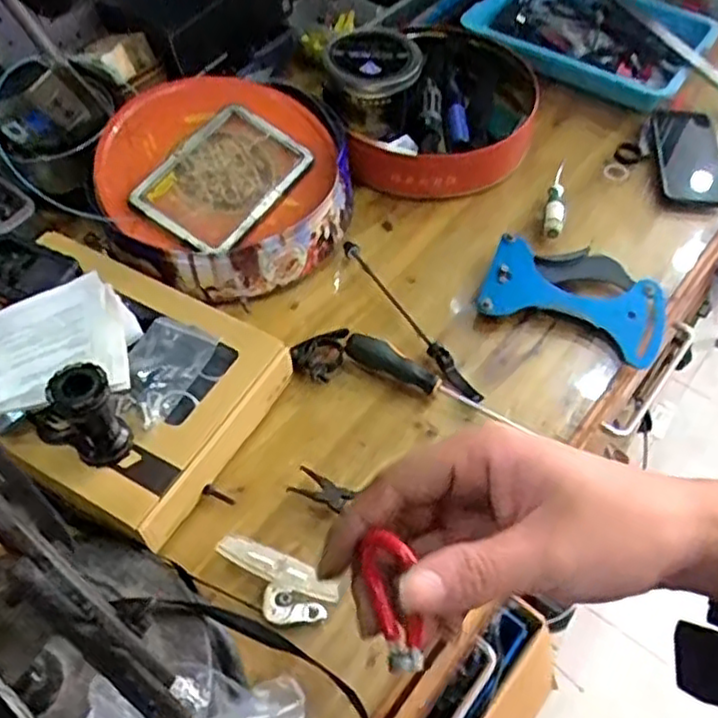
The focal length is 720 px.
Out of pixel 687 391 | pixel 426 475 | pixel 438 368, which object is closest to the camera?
pixel 426 475

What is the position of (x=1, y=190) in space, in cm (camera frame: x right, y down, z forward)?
(-42.7, -20.1, 86.4)

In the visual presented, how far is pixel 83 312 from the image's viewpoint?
630 mm

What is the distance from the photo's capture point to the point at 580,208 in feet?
3.135

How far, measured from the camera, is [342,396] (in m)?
0.737

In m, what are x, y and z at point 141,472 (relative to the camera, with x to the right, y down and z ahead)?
(-0.188, 0.098, 0.626)

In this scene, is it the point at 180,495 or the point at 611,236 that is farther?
the point at 611,236

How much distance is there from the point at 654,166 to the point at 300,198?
46.8 centimetres

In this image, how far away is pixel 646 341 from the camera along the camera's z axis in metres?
0.783

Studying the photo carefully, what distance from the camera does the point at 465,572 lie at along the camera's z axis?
0.830ft

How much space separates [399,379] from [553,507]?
469 mm

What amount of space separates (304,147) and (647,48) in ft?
1.394

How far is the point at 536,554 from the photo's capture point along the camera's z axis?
0.255 metres

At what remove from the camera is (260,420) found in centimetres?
71.0

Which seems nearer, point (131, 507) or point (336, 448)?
point (131, 507)

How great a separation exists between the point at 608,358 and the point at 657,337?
0.216 feet

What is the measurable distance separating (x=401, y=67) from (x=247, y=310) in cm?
36.1

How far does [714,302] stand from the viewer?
59.07 inches

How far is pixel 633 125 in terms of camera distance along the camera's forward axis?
942 millimetres

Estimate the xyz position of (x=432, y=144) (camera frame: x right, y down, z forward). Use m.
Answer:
(0.094, -0.274, 0.925)

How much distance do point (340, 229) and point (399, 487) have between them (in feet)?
1.914

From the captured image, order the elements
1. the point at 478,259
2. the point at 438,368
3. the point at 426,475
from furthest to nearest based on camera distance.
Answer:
the point at 478,259 → the point at 438,368 → the point at 426,475

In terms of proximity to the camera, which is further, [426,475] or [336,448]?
[336,448]
